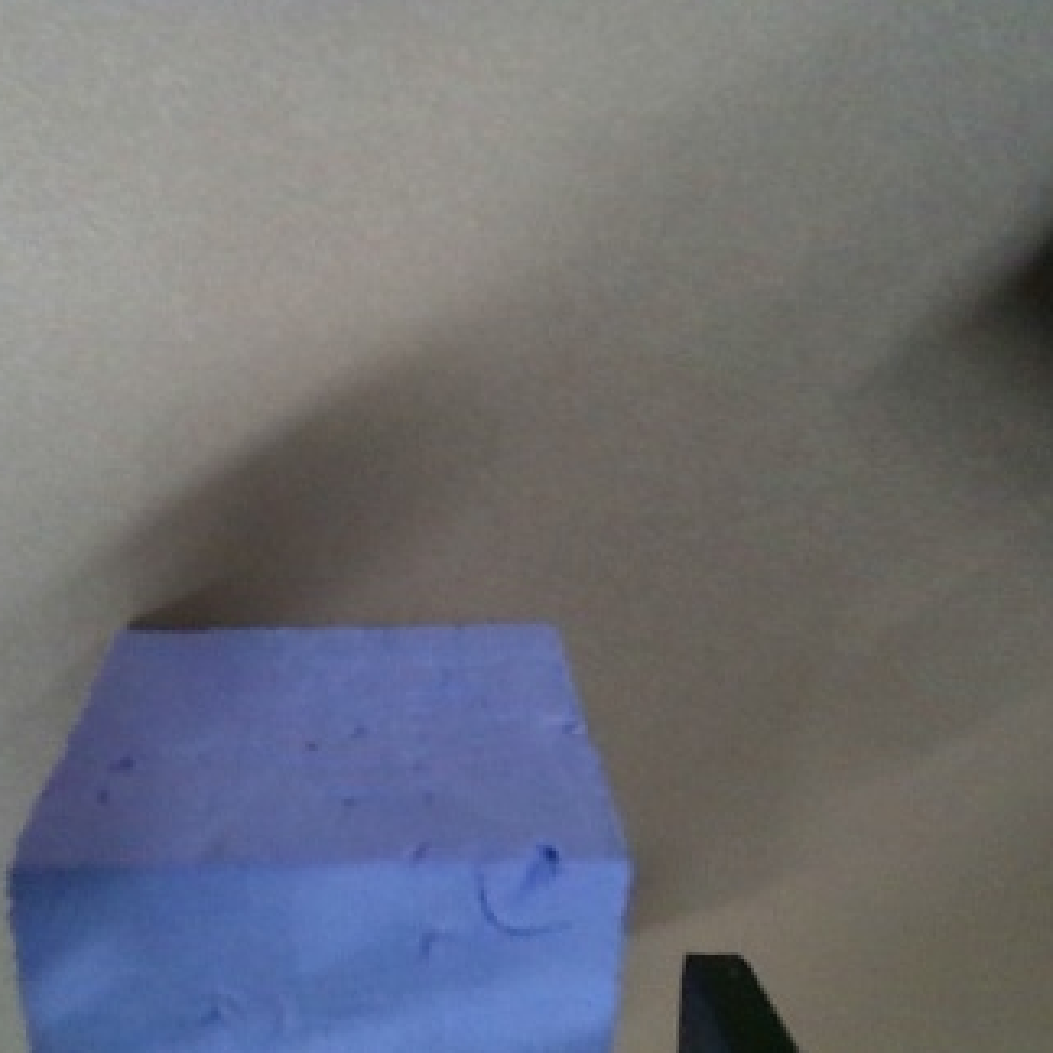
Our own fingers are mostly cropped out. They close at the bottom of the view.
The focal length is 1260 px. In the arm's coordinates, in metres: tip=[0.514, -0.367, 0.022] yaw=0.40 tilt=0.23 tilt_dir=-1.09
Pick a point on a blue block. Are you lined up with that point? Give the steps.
Blue block: at (320, 869)
Where the gripper would land: (311, 1016)
Error right in the picture: about 0.004 m
Error up in the picture: about 0.042 m
Picture right, in the arm's axes = (cos(yaw), sin(yaw)) = (cos(0.40), sin(0.40)) = (0.921, 0.389)
Picture up, in the arm's axes = (-sin(yaw), cos(yaw)) = (-0.389, 0.921)
Move = error right * picture right + error up * picture up = 0.004 * (0.921, 0.389) + 0.042 * (-0.389, 0.921) = (-0.013, 0.040) m
Goal = tip + move = (0.514, -0.367) + (-0.013, 0.040) = (0.501, -0.327) m
Distance to move = sqrt((-0.013)^2 + 0.040^2) = 0.042 m
Lined up (within 0.02 m)? 0.042 >= 0.02, so no
